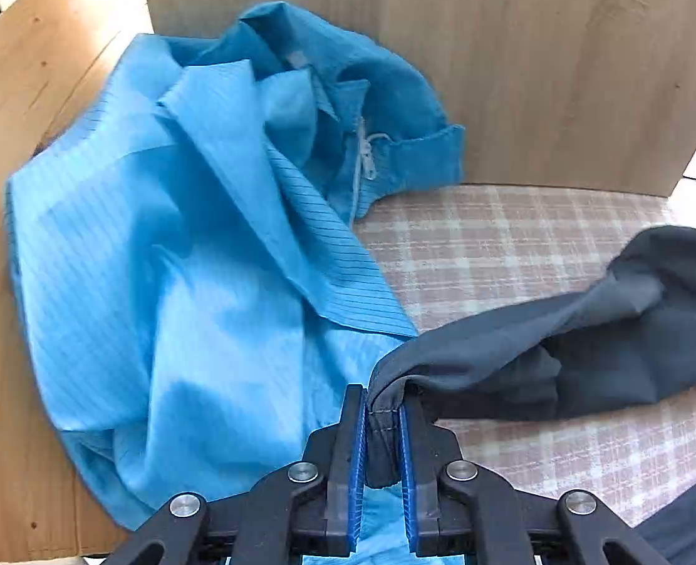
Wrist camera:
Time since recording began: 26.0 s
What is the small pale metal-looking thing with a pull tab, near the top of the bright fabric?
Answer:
A zip pull
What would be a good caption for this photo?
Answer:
Robot gripper handling fabric beside wooden panels
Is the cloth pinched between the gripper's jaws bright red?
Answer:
No, the cloth between the jaws is dark grey.
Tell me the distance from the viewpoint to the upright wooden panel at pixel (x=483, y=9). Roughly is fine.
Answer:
22 cm.
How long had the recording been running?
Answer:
26.0 s
